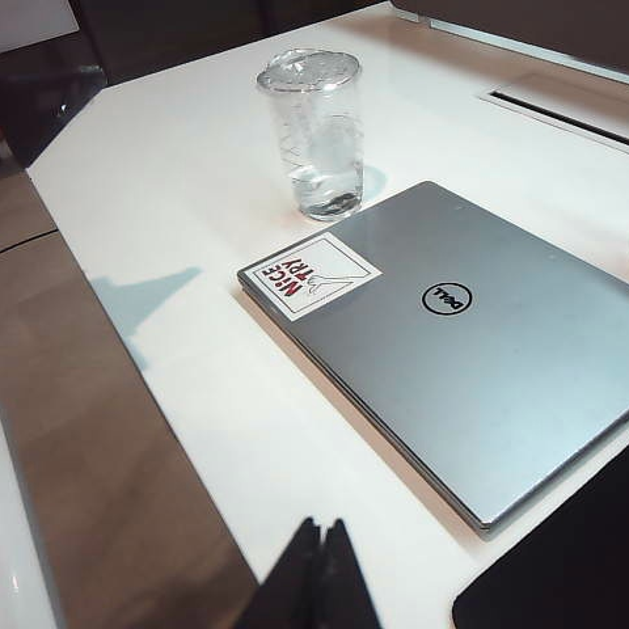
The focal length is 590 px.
Distance from the end of the fingers to the white sticker, please. Report lengths in inches. Reply in plain English.

About 17.4 inches.

how far forward must the claw go to be level with the silver-grey laptop
Report lengths in inches. Reply in plain English.

11.6 inches more.

What's the horizontal offset of the silver-grey laptop from the tool tip in this view in inches? Reply in plain English.

Best guess: 3.3 inches to the right.

